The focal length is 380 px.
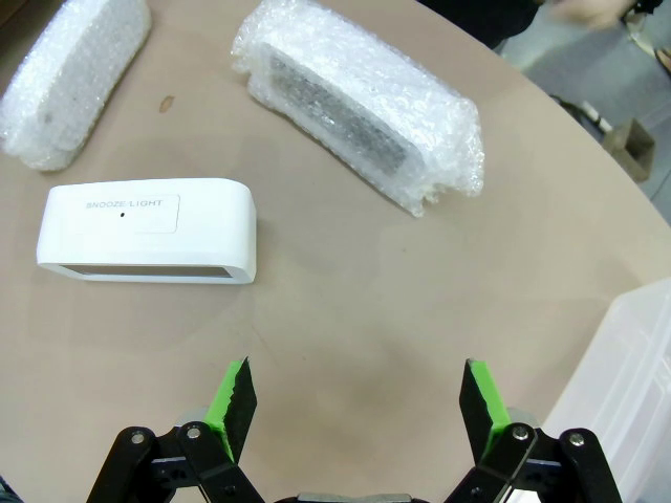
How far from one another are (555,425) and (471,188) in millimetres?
190

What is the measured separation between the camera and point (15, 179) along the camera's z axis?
24.5cm

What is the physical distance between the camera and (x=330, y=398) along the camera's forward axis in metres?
0.245

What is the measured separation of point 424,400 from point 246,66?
0.279 metres

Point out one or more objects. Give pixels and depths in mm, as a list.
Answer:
- wrapped clock [356,99]: 203 mm

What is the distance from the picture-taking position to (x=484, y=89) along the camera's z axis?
301 millimetres

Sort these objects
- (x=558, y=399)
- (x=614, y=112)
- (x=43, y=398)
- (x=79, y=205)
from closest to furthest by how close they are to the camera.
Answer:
(x=79, y=205), (x=43, y=398), (x=558, y=399), (x=614, y=112)

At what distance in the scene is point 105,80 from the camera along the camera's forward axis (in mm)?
247

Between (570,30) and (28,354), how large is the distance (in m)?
2.439

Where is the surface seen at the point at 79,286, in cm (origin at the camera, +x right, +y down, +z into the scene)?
(-19.1, 2.1, 23.9)

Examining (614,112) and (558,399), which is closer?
(558,399)

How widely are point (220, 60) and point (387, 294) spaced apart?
0.766ft

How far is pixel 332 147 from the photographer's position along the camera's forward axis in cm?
26.5

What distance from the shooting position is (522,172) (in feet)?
0.950

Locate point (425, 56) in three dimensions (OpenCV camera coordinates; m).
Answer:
(0.079, -0.180, 0.300)

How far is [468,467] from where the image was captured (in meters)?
0.245

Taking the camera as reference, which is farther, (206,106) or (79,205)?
(206,106)

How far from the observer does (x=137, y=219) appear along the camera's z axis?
0.597 feet
